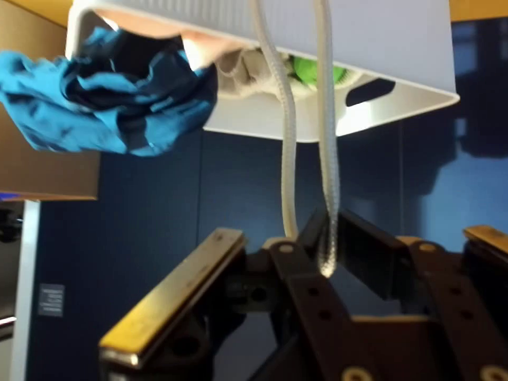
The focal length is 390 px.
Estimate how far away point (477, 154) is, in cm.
95.8
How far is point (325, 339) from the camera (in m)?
0.080
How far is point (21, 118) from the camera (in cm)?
34.2
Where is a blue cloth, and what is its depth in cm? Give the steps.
Position in the image: (83, 106)
Opposite edges: (98, 150), (104, 29)
Span in the image = √((104 − 98)² + (150 − 29)²) = 121 px
Actual span ≈ 11.0 cm
Depth = focal length × actual span ÷ span in the image = 390 × 11.0 ÷ 121 = 35.5 cm
